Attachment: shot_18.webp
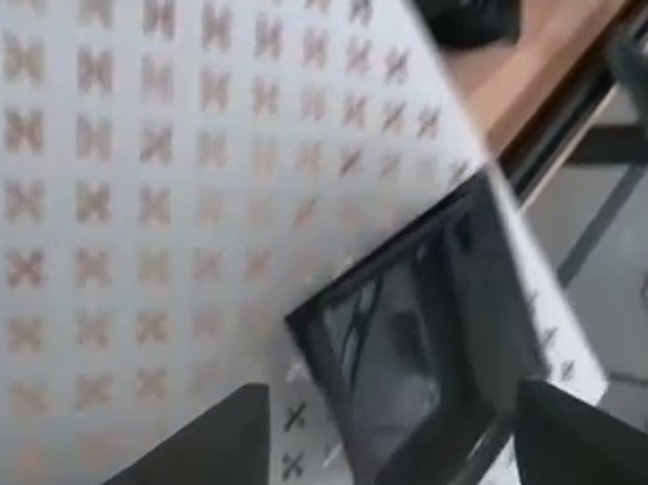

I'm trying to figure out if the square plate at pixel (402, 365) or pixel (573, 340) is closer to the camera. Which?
square plate at pixel (402, 365)
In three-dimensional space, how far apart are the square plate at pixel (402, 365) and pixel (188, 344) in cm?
4.2
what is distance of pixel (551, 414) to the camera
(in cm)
9.0
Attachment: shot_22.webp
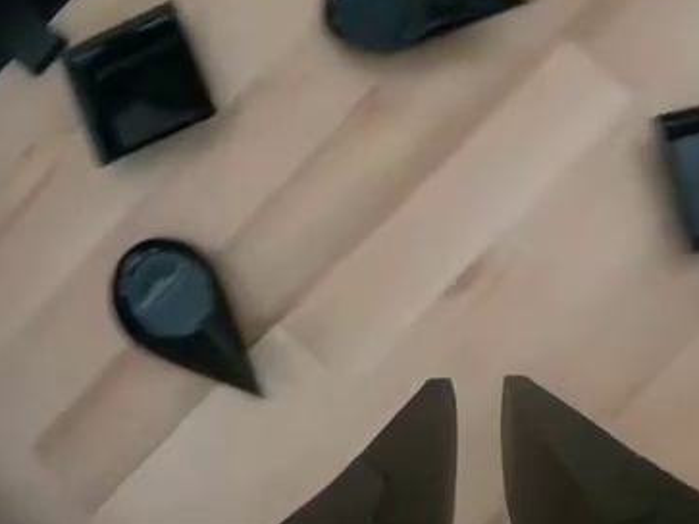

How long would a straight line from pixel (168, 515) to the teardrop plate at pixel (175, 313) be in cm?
9.1
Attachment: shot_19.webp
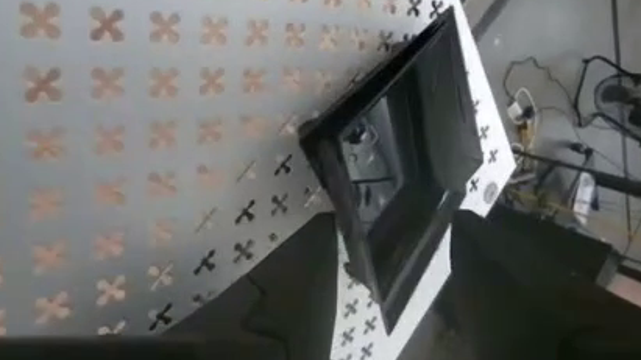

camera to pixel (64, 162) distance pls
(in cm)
9.9
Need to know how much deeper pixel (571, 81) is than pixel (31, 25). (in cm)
249.7
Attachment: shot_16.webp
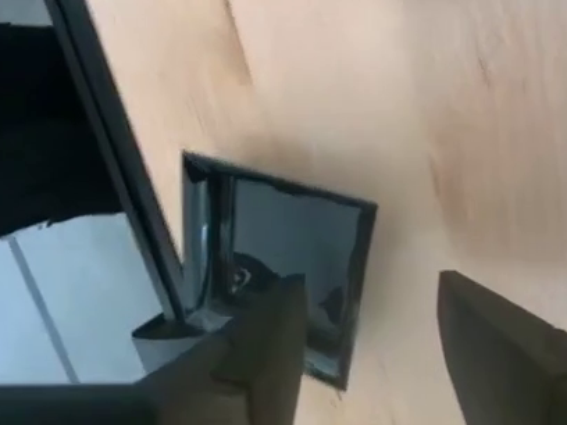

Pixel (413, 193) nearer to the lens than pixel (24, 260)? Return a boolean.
true
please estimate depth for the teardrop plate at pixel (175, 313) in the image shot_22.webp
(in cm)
28.0
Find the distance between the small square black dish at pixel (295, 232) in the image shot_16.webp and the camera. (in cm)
13.4
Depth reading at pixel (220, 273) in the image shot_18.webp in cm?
13.8
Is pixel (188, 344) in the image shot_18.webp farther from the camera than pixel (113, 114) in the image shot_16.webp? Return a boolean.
false
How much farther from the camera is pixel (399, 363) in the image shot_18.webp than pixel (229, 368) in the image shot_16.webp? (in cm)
7.3
